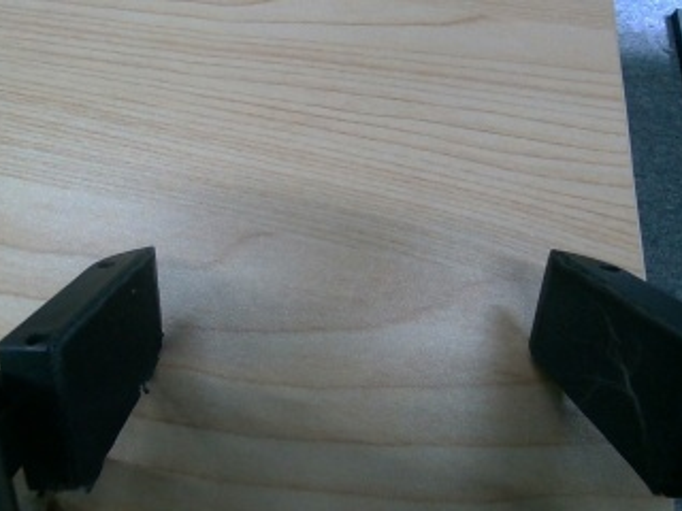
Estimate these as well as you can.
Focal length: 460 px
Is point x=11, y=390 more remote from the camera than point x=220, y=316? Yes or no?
No
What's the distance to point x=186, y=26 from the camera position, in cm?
14.6 centimetres
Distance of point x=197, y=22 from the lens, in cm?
14.7 centimetres
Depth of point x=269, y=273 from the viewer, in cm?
10.9 centimetres
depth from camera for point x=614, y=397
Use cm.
7.7 centimetres
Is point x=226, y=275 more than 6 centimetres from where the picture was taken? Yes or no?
Yes
